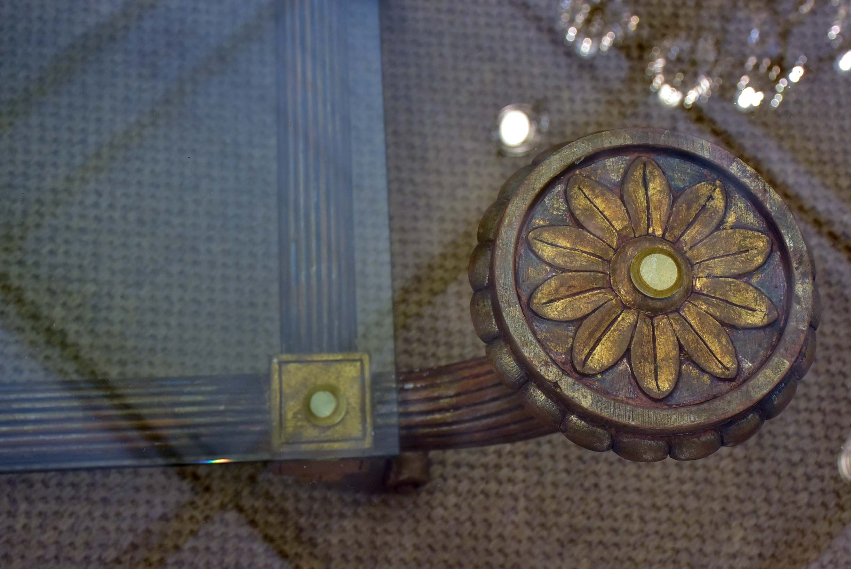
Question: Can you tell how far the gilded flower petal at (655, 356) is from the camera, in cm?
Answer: The camera sees the gilded flower petal at (655, 356) at a depth of 49.4cm.

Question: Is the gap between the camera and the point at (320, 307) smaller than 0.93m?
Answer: yep

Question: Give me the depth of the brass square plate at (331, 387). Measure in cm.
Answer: The camera is separated from the brass square plate at (331, 387) by 55.9cm.

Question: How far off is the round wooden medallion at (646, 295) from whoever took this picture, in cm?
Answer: Relative to the camera, the round wooden medallion at (646, 295) sits at a depth of 49.3cm.

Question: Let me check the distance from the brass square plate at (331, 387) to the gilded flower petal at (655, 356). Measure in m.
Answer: The 3D distance between the brass square plate at (331, 387) and the gilded flower petal at (655, 356) comes to 0.164m.

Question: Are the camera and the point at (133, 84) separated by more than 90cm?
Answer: nope

